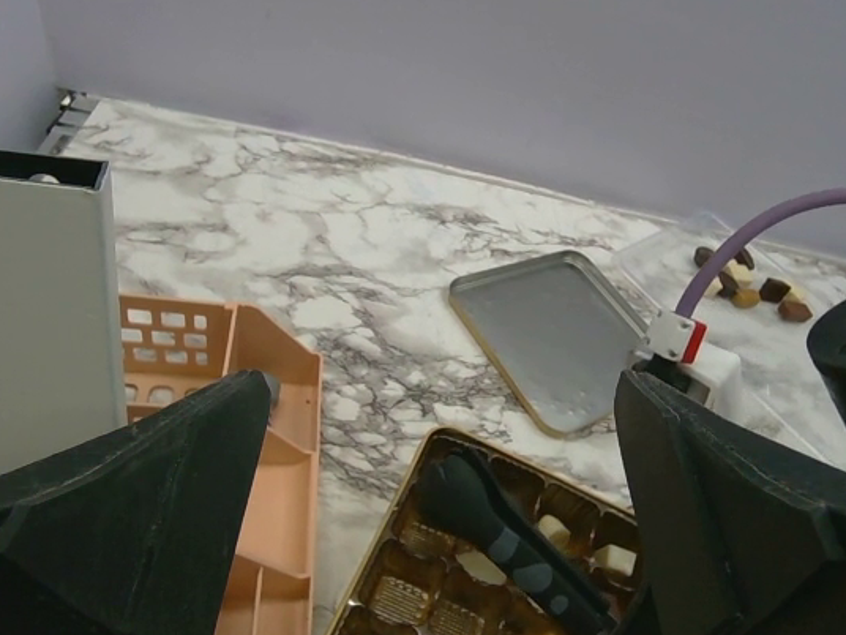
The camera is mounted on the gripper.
Operator: Where in the image do you see any tray, and how far from the camera (in centimetres)?
Robot: (376,602), 38.5 centimetres
